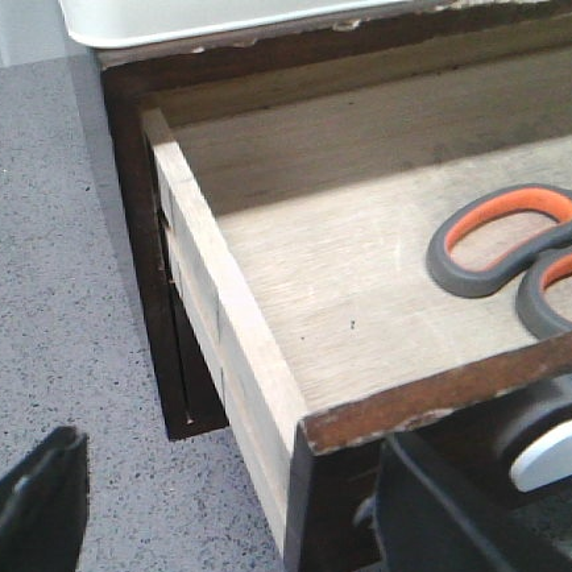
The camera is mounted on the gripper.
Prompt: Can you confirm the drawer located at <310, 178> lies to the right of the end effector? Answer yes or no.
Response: yes

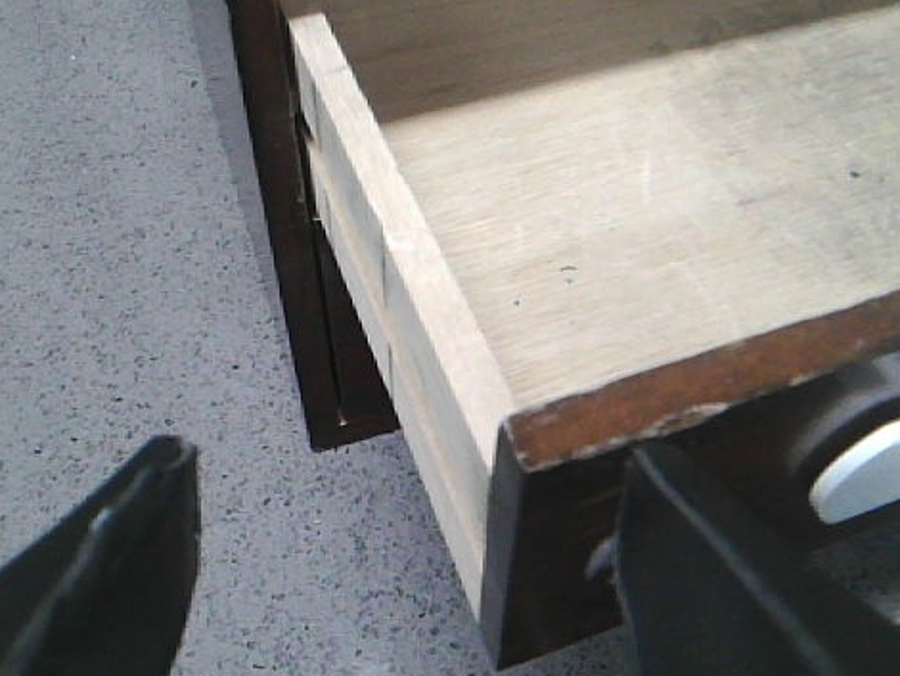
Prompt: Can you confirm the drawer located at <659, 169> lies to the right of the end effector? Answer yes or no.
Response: yes

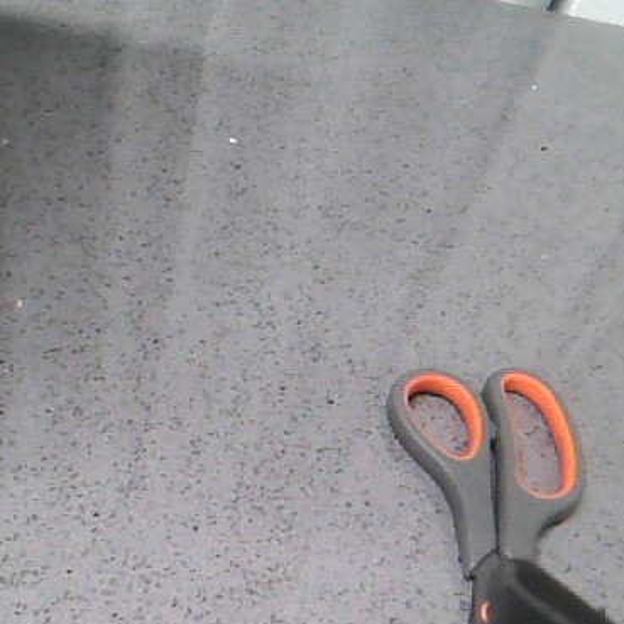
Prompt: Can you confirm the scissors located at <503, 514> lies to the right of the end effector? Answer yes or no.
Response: yes

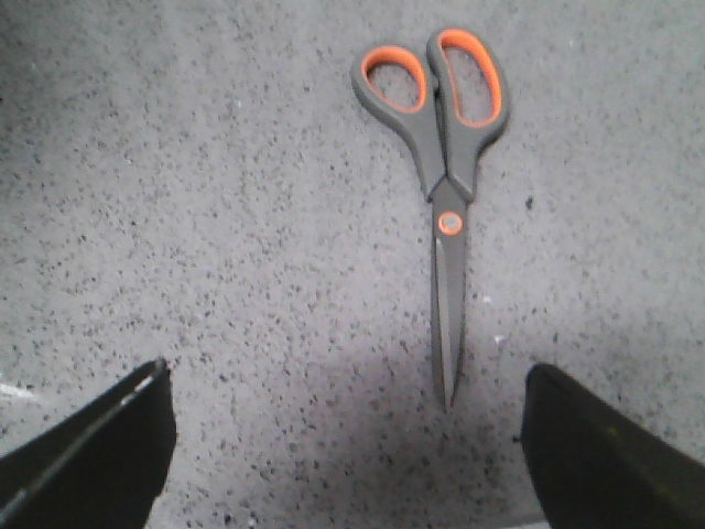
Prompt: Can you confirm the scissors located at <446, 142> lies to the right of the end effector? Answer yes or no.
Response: yes

